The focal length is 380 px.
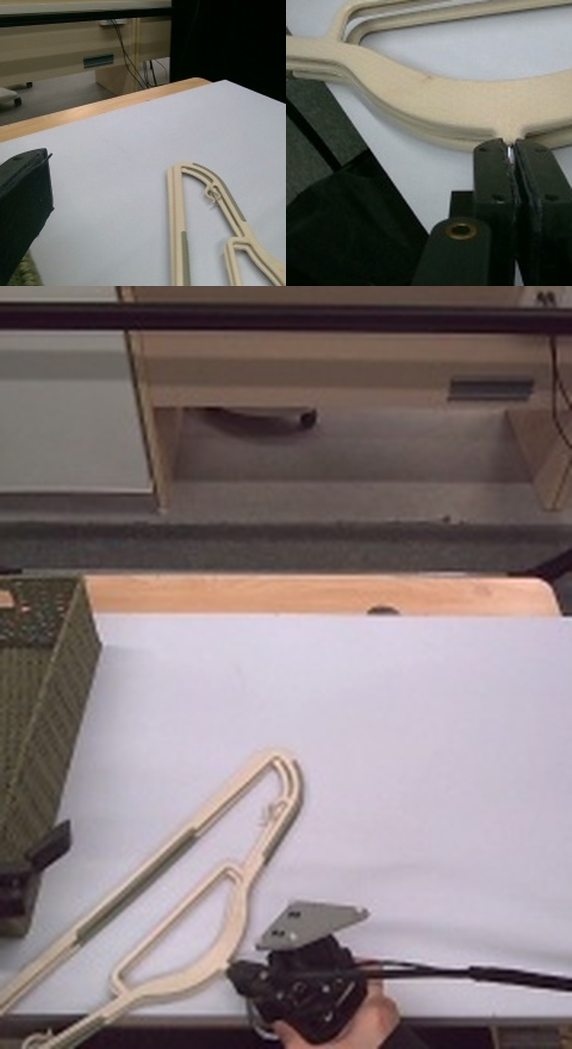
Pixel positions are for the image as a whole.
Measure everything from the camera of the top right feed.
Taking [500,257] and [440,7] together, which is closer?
[500,257]

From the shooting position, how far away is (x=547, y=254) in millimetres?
69

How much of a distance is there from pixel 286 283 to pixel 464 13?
0.201 meters

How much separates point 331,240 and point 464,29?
0.172 m

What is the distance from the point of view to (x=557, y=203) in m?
0.067

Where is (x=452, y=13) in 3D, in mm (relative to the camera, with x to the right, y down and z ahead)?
(10, -55, 158)

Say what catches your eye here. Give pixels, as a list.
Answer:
- hangers (527, 104)

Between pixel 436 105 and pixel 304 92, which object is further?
pixel 304 92

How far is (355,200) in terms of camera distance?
26.3 cm

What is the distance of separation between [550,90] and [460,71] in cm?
5.2

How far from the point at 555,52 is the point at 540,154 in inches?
2.54

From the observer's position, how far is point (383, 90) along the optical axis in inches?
4.91

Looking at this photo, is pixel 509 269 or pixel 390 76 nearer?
pixel 509 269

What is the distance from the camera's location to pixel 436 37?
160 mm

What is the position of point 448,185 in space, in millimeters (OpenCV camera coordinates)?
(7, 13, 117)

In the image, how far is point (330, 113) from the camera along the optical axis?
109.3 centimetres

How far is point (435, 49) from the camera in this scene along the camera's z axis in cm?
15.7

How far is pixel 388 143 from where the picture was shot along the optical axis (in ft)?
0.464
